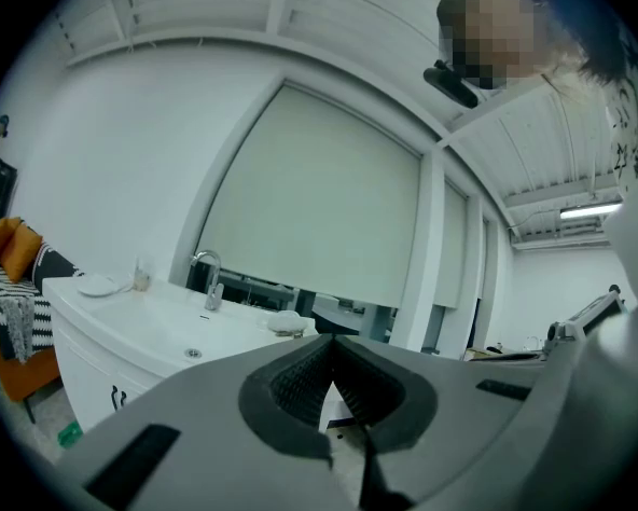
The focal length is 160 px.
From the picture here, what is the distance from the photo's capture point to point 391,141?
4.330ft

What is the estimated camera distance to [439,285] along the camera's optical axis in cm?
144.8

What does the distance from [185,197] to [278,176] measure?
56.5 centimetres

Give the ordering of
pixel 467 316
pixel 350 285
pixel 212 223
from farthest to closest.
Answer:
1. pixel 467 316
2. pixel 350 285
3. pixel 212 223

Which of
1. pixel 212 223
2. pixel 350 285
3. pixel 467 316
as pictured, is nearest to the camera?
pixel 212 223

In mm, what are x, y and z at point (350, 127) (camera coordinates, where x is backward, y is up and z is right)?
(-1184, 1115, 259)

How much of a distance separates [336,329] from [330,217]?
121.8cm

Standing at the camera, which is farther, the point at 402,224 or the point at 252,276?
the point at 402,224

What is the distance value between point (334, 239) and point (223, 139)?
91.9 centimetres

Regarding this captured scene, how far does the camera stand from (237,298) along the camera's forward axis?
1420 mm

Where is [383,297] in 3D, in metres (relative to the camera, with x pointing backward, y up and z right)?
(-1.198, -0.329, 0.502)

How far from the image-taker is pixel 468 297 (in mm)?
1475

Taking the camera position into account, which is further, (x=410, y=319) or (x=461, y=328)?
(x=461, y=328)

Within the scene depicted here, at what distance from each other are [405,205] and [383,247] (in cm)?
48.9

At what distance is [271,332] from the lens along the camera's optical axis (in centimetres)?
65.6

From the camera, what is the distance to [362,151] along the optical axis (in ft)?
3.949

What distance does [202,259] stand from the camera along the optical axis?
85.4cm

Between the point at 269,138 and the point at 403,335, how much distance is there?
1804mm

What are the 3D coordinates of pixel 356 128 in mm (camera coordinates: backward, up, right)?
(-1199, 1123, 311)

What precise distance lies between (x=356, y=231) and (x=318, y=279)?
1.450 feet

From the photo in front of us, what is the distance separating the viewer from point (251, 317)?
2.358 feet

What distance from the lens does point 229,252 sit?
0.900 m

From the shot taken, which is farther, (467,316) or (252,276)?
(467,316)
